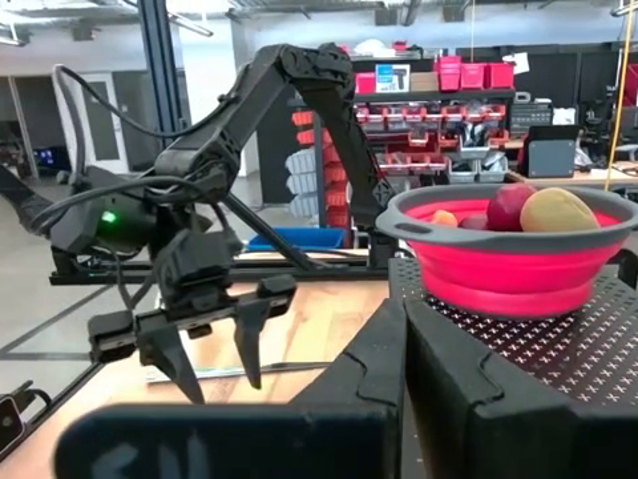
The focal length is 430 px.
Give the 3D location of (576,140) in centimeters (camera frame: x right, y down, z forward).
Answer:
(132.3, -51.0, 208.4)

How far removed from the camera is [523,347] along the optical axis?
0.927 ft

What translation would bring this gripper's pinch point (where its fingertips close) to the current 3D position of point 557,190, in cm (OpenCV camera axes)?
(16.5, -5.7, 20.9)

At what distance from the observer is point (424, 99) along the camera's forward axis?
2.218 meters

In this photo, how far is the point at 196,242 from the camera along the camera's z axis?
0.369 metres

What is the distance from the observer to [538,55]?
14.191ft

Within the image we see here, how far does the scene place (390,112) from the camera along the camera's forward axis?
230.5 cm

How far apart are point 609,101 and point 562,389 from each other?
4825mm

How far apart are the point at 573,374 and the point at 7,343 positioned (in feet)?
9.711

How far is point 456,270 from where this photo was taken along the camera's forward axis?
30.9cm

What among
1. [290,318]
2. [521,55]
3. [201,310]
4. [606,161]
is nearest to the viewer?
[201,310]

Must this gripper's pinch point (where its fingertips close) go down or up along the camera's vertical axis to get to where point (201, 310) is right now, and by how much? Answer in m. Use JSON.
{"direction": "down", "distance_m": 0.044}

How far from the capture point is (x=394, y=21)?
475.2 cm

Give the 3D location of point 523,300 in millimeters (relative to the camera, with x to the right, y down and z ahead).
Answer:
(148, 44, 297)

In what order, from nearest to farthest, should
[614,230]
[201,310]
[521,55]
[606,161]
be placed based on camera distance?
1. [614,230]
2. [201,310]
3. [606,161]
4. [521,55]

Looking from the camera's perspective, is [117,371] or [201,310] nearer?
[201,310]

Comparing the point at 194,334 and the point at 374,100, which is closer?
the point at 194,334

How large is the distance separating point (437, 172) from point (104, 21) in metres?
4.567

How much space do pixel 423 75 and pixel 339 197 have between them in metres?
0.952

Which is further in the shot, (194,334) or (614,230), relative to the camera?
(194,334)

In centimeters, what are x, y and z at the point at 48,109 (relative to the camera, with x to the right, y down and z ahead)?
(-312.8, -150.8, 525.8)

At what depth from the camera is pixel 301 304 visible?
0.705 m

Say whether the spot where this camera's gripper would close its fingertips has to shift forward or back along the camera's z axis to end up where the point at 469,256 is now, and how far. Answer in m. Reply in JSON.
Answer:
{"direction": "forward", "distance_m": 0.180}

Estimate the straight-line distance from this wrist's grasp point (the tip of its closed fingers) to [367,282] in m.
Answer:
0.668

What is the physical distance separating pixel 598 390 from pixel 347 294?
0.506m

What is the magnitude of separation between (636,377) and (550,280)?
76 mm

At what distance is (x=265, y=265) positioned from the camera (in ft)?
2.776
